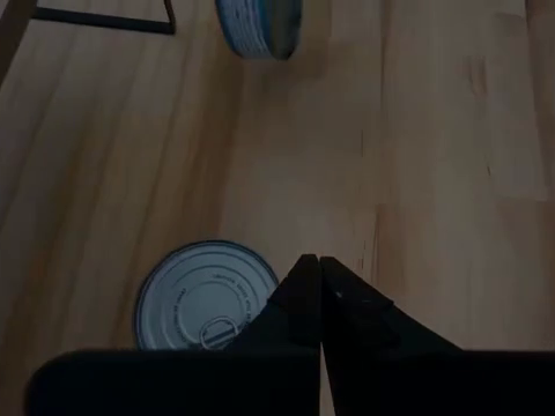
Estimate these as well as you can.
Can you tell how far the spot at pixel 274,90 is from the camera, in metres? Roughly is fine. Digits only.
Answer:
0.30
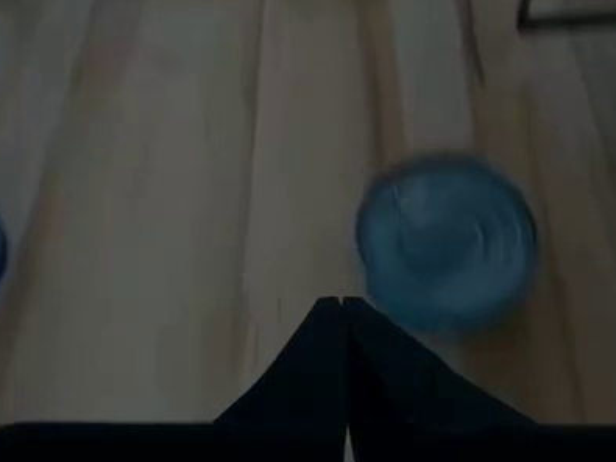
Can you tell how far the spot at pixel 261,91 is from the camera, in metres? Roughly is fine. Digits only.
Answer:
0.34
